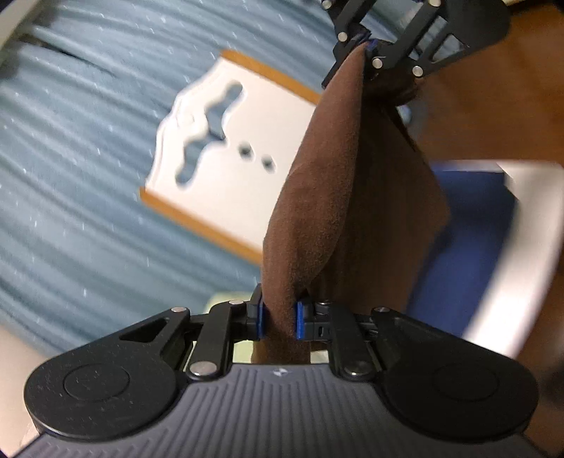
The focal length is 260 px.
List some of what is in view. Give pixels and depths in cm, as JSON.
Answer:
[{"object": "brown garment", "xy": [327, 197], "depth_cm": 11.5}, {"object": "ribbed blue-grey curtain", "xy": [81, 169], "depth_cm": 87.4}]

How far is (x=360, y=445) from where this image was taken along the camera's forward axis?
0.117 feet

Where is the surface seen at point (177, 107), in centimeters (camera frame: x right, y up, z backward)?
(-20.9, 24.4, -45.6)

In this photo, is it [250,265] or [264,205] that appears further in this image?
[250,265]

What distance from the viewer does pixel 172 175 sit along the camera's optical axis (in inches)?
18.00

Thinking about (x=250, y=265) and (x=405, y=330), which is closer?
(x=405, y=330)

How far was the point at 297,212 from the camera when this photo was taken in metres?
0.116

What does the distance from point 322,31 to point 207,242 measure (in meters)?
1.270

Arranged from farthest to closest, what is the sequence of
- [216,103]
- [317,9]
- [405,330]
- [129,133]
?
[317,9] > [129,133] > [216,103] > [405,330]

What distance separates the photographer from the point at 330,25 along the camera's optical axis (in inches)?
45.19

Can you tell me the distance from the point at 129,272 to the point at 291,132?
3.062 feet

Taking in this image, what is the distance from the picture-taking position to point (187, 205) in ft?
1.527

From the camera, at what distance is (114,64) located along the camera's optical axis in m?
0.858

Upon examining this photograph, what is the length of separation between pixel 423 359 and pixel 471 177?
34.0 cm

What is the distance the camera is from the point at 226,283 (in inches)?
44.19

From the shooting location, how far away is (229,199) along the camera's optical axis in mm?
477

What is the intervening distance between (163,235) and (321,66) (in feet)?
3.633

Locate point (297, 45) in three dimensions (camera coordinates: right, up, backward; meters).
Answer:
(0.073, 0.929, -1.088)
